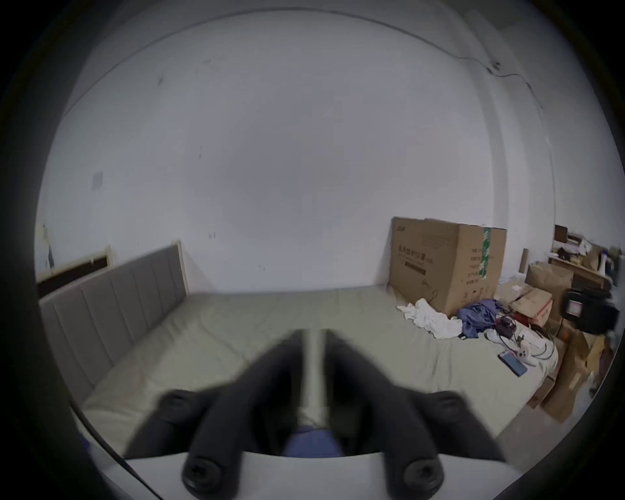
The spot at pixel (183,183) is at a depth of 1006 mm.
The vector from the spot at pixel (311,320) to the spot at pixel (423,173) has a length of 1333 mm.
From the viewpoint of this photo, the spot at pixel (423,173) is 1196 mm away.
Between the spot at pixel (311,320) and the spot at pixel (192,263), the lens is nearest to the spot at pixel (311,320).
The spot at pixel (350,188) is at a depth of 1162 mm.
